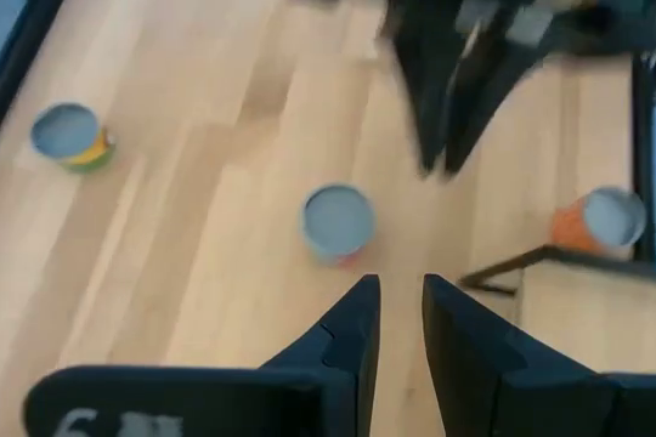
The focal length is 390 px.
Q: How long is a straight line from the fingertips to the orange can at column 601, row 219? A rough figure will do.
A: approx 37 cm
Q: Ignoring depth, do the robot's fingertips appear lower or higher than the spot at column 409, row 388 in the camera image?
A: higher
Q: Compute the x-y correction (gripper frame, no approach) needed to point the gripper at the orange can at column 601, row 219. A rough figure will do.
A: 23 cm right / 8 cm down
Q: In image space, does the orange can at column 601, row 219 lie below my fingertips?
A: no
